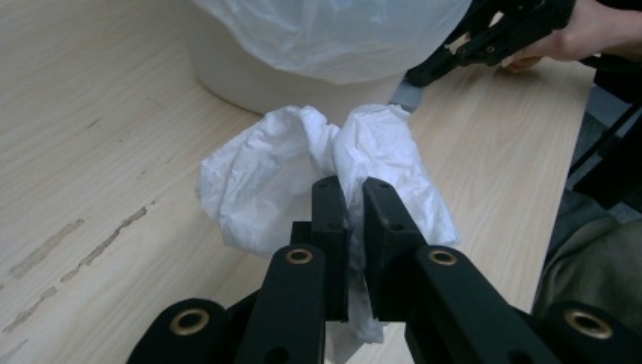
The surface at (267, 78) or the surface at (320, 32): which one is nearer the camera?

I'd say the surface at (320, 32).

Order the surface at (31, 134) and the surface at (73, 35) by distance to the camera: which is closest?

I'd say the surface at (31, 134).

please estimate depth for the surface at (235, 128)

Roughly 10.5 inches.

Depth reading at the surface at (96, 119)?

Roughly 9.7 inches.

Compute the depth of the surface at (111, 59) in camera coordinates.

The surface at (111, 59) sits about 10.9 inches away.

